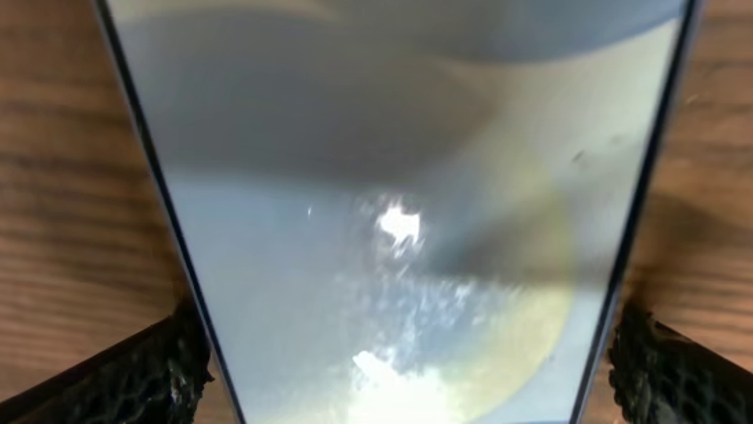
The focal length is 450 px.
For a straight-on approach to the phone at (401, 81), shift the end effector 0.1 cm left and 5.6 cm up.
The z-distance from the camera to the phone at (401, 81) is 6.4 cm.
